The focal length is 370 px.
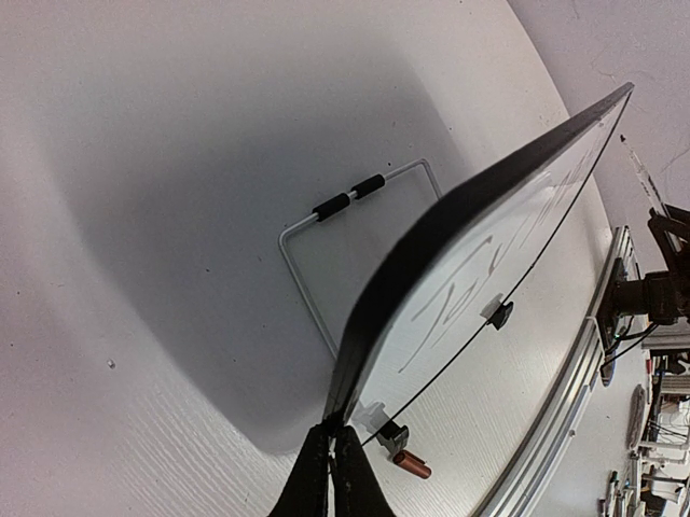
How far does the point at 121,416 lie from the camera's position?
16.5 centimetres

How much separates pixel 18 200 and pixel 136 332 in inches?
4.04

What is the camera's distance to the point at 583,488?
1.453ft

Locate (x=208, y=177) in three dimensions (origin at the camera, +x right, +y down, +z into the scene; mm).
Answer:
(-78, -46, 213)

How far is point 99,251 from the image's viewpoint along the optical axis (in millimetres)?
174

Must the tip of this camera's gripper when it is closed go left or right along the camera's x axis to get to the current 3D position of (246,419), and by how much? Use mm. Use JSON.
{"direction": "left", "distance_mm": 55}

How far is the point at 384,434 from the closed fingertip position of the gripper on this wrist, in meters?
0.148

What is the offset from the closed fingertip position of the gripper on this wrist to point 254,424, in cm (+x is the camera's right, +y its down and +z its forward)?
(-5.0, 5.5, 11.1)

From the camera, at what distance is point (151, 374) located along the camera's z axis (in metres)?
0.179

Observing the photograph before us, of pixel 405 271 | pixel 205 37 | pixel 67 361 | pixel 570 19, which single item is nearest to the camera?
pixel 405 271

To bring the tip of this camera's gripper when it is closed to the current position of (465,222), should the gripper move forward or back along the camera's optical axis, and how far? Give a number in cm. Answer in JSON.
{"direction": "back", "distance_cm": 4.7}

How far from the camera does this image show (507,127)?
41.1 centimetres

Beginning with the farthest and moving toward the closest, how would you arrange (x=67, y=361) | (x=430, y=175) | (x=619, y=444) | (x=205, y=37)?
1. (x=619, y=444)
2. (x=430, y=175)
3. (x=205, y=37)
4. (x=67, y=361)

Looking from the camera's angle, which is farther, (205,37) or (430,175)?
(430,175)

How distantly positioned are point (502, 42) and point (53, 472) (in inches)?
27.30

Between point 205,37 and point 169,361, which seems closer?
point 169,361

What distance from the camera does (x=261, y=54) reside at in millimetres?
243

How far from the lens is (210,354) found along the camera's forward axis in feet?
0.651

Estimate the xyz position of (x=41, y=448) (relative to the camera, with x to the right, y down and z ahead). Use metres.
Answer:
(-0.162, 0.109, 0.136)

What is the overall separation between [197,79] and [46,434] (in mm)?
238

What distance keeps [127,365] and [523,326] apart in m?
0.377

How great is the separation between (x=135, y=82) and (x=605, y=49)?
718 mm

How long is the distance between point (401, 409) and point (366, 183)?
0.571 feet

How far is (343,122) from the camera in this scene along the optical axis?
0.273 meters

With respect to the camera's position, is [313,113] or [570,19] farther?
[570,19]

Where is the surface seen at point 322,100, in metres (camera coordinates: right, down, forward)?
(-0.010, -0.116, 0.266)

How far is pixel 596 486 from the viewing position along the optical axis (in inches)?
18.83
